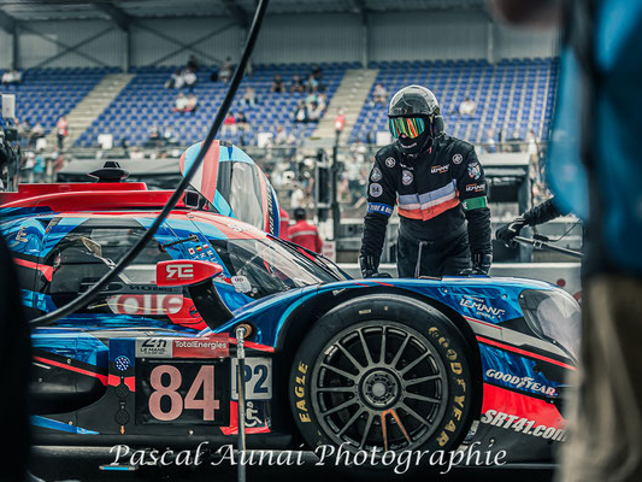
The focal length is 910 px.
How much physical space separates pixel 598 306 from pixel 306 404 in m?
2.87

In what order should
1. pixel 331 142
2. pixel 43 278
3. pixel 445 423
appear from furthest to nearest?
pixel 331 142, pixel 43 278, pixel 445 423

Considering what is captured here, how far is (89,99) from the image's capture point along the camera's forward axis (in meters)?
33.0

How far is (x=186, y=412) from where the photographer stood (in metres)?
4.29

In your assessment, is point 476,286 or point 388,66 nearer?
point 476,286

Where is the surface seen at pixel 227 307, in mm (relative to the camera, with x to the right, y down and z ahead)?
(-453, 322, 4404)

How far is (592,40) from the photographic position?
145 cm

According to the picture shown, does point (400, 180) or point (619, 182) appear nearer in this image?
point (619, 182)

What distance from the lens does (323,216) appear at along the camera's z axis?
40.8 ft

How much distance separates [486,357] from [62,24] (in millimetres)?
34709

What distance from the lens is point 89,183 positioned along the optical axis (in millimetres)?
5553

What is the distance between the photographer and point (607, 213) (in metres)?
1.42

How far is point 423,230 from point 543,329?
2.06m

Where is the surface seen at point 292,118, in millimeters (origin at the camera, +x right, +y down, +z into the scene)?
(-940, -3974, 29723)

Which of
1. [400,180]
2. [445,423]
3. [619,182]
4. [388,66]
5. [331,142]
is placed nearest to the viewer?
[619,182]

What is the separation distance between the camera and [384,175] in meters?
6.07

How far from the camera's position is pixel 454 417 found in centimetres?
407

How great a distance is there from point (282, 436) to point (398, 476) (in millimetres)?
559

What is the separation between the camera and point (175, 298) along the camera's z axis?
183 inches

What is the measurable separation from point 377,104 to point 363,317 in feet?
84.6

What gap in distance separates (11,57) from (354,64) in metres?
13.5

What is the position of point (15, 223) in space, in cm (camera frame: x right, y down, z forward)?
(-168, -10, 499)

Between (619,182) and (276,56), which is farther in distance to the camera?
(276,56)
